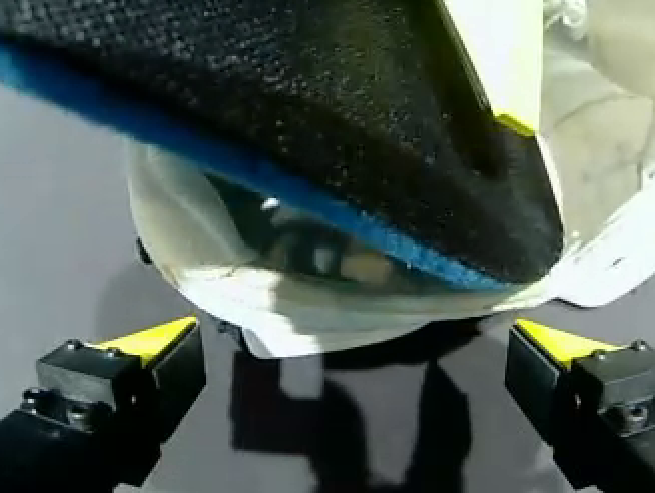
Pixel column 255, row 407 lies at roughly 178 millimetres from the camera.
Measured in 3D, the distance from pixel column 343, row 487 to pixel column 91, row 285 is 155 millimetres.
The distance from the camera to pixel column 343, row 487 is 166 millimetres.
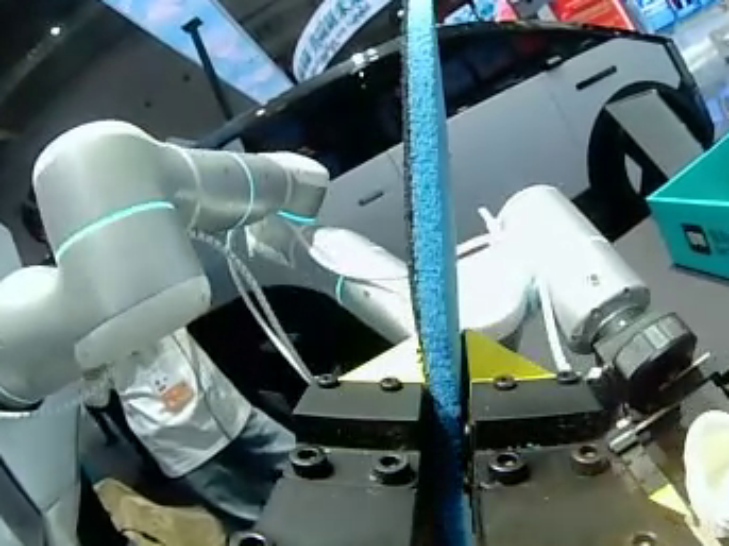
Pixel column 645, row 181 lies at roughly 2484 millimetres from the camera.
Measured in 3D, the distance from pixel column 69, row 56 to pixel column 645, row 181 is 7438 millimetres.
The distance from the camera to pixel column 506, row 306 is 406 millimetres.
